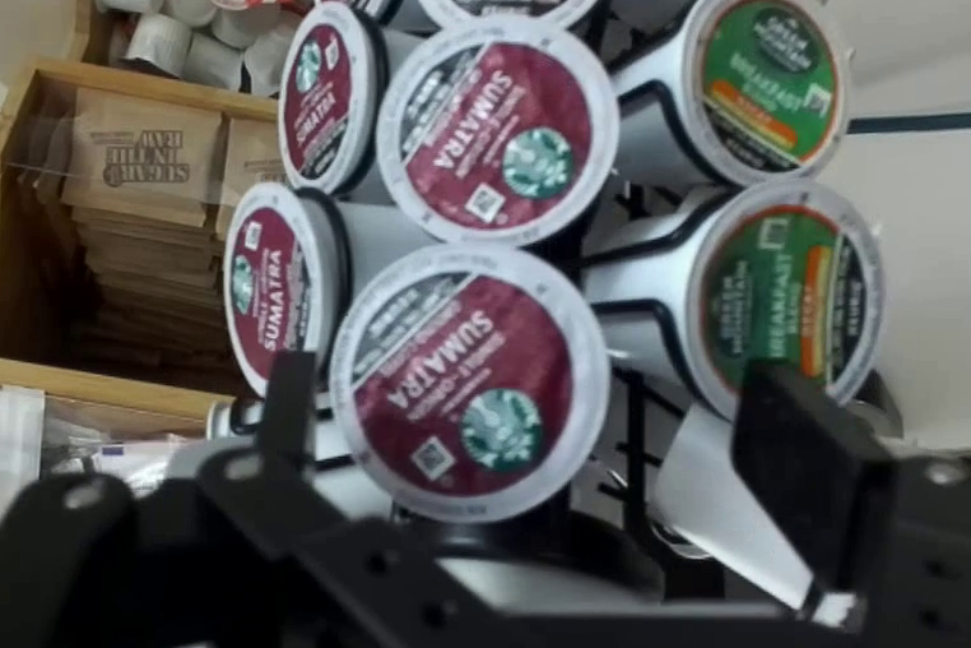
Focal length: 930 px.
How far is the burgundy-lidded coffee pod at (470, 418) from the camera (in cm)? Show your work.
Physical span ≈ 5.2 cm
Edges: (470, 245), (470, 523)
Apparent span = 523 - 245 = 278 px
Depth = focal length · physical span / apparent span = 930 · 5.2 / 278 = 17.4 cm
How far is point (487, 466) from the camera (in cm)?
18.0
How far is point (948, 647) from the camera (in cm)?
8.2
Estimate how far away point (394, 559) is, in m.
0.094
